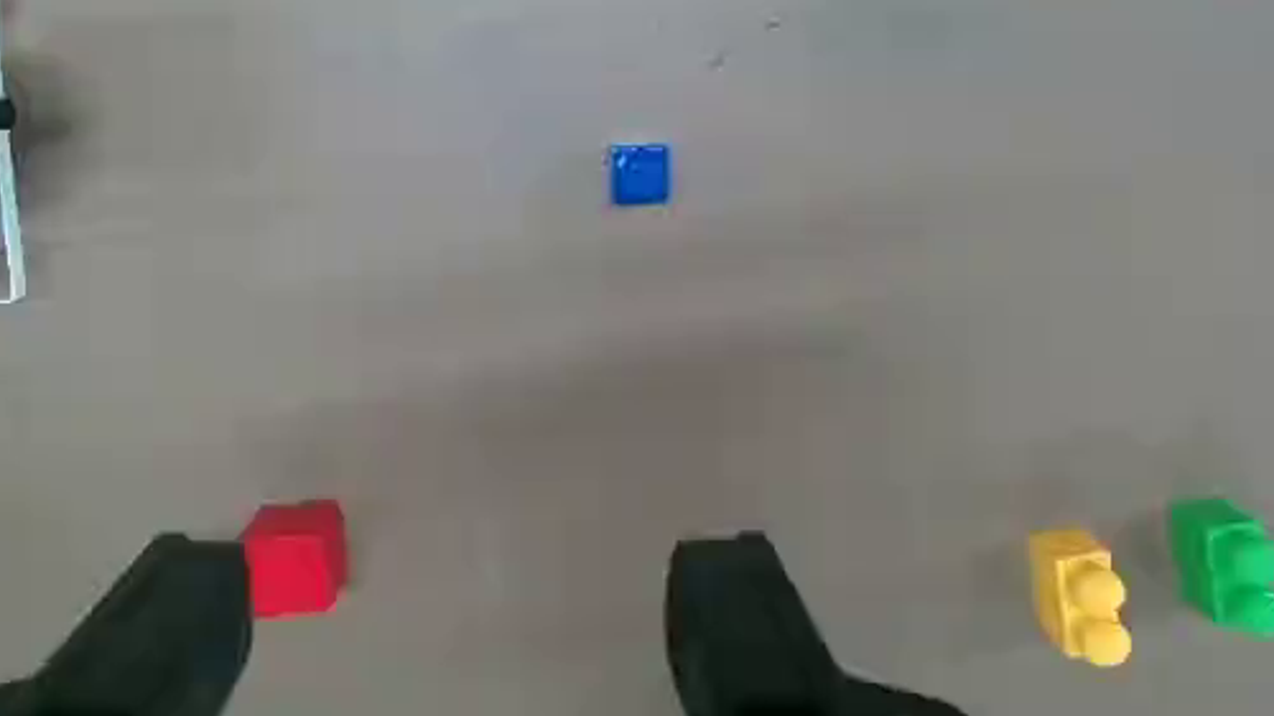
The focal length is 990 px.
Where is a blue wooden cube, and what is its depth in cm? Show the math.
Position in the image: (640, 174)
Edges: (607, 175), (671, 175)
Span in the image = 671 − 607 = 64 px
Actual span ≈ 3.5 cm
Depth = focal length × actual span ÷ span in the image = 990 × 3.5 ÷ 64 = 54.1 cm
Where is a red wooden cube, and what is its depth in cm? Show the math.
Position in the image: (296, 556)
Edges: (289, 504), (305, 615)
Span in the image = √((305 − 289)² + (615 − 504)²) = 112 px
Actual span ≈ 6.5 cm
Depth = focal length × actual span ÷ span in the image = 990 × 6.5 ÷ 112 = 57.5 cm
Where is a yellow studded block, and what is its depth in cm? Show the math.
Position in the image: (1081, 597)
Edges: (1075, 531), (1083, 661)
Span in the image = √((1083 − 1075)² + (661 − 531)²) = 130 px
Actual span ≈ 7.1 cm
Depth = focal length × actual span ÷ span in the image = 990 × 7.1 ÷ 130 = 54.1 cm
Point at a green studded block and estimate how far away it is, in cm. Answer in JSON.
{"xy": [1229, 566], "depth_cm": 55.3}
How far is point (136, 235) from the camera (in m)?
0.581
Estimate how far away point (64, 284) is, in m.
0.586
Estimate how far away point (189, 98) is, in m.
0.569
